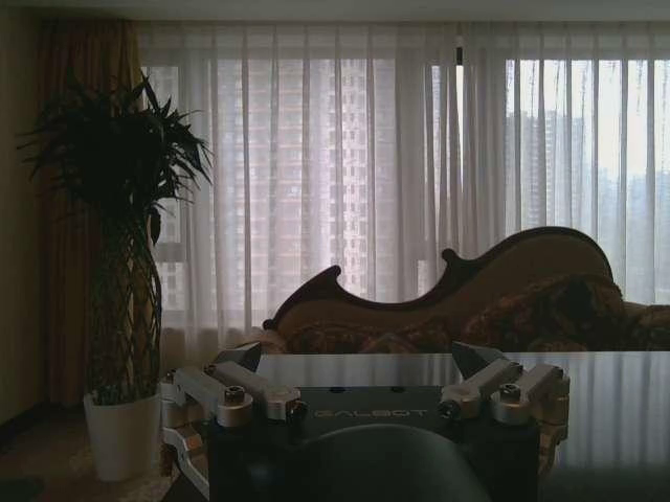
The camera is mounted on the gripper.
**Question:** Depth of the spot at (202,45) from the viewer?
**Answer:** 8.2 ft from the camera.

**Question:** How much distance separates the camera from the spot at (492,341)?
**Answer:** The spot at (492,341) sits about 5.5 ft away.

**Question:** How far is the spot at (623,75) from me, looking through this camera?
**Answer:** The spot at (623,75) sits about 8.3 ft away.

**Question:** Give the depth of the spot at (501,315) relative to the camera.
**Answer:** Estimated at 5.7 ft.

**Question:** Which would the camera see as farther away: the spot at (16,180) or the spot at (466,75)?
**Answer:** The spot at (466,75), I'd say.

